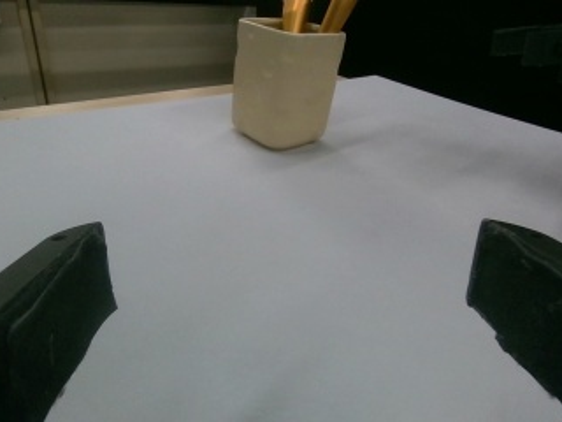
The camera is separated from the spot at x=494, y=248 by 8.7 cm.
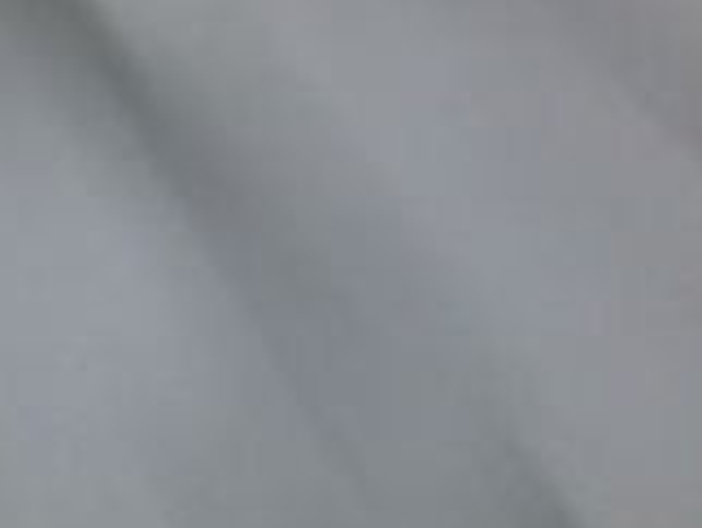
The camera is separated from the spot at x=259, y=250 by 16.0 cm.
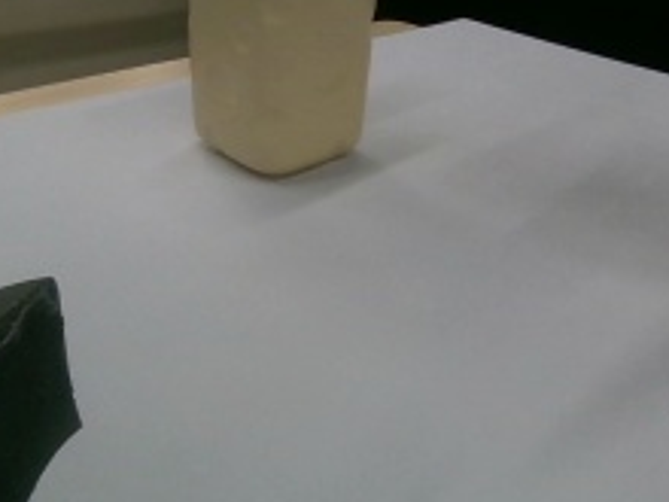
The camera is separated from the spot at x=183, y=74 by 57.3 cm.
